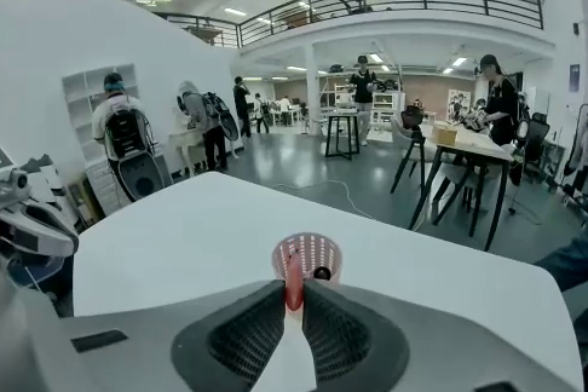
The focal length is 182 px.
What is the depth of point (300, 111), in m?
4.96
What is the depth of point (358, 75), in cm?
268.0
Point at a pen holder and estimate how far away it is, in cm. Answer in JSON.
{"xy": [309, 256], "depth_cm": 24.2}
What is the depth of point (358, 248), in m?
0.34
